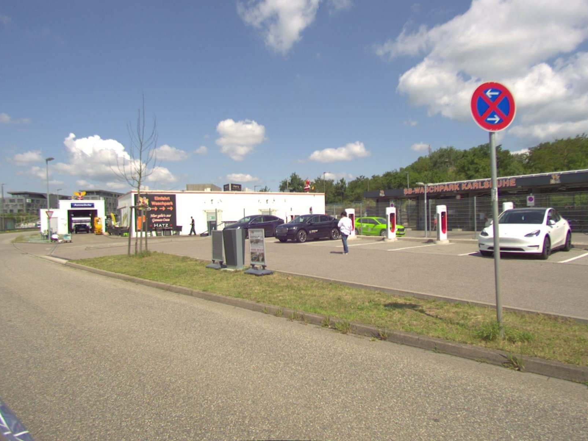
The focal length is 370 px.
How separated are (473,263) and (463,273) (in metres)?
2.07

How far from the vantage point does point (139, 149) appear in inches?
542

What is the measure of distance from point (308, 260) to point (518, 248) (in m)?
6.78

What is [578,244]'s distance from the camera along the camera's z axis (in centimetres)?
1482

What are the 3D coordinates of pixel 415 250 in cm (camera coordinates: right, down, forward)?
(515, 124, 1584)

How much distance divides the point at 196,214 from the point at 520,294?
34277mm

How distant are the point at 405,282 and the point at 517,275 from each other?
10.5 feet

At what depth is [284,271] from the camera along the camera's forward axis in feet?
34.9

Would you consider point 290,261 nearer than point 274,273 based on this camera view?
No

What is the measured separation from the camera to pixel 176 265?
1258 centimetres

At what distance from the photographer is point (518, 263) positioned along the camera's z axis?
441 inches

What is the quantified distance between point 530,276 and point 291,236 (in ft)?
42.2

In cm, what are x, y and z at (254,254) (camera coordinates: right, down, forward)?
(-105, 88, 968)

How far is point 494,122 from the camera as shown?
4577mm

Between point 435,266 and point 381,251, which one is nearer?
point 435,266

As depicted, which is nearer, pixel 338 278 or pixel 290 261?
pixel 338 278

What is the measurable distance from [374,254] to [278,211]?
29.0 metres

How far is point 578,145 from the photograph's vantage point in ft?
231

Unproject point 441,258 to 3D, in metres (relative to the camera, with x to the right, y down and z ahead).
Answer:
(5.10, 1.27, 12.85)

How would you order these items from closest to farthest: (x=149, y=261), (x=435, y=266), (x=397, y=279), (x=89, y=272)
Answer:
1. (x=397, y=279)
2. (x=435, y=266)
3. (x=89, y=272)
4. (x=149, y=261)

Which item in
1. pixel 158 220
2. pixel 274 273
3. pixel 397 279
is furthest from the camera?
pixel 158 220

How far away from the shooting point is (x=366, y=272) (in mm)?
10005

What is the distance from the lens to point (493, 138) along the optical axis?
14.5ft
